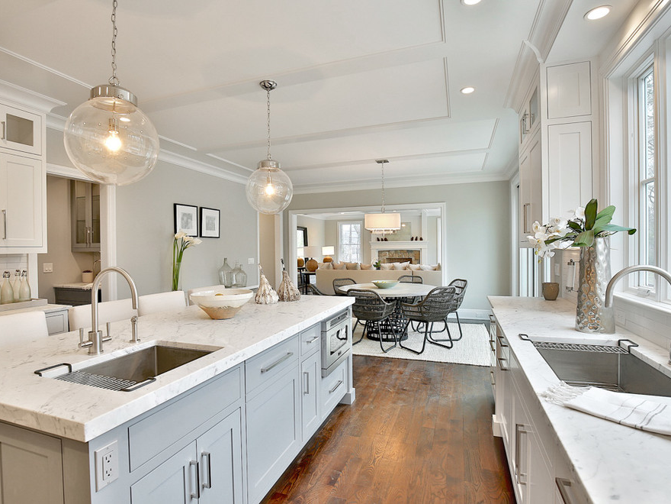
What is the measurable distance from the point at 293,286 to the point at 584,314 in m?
1.89

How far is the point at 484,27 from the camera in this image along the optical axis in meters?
2.29

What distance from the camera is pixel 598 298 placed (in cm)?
185

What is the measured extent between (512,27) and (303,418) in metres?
2.65

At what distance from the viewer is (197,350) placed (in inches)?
63.8

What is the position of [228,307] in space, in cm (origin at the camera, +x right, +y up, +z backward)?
(-62, -32, -212)

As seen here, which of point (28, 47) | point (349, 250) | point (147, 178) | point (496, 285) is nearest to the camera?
point (28, 47)

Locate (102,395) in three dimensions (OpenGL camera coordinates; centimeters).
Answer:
(-67, -41, -106)

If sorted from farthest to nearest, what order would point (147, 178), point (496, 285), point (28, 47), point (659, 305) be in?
1. point (496, 285)
2. point (147, 178)
3. point (28, 47)
4. point (659, 305)

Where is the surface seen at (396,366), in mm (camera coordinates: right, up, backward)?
(681, -1278, -4247)

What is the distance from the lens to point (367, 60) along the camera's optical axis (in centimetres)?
265

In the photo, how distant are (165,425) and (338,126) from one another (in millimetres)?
3573

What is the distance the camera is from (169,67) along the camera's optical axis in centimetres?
269

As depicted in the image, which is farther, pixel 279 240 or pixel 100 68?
pixel 279 240

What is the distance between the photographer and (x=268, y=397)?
5.99ft

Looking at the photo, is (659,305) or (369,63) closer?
(659,305)

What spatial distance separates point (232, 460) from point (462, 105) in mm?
3395

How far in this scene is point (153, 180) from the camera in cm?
472

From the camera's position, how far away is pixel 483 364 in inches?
168

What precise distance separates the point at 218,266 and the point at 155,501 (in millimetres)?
4945

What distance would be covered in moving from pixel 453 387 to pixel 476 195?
167 inches

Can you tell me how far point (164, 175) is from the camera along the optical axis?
16.0ft

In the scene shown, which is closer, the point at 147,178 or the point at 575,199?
the point at 575,199
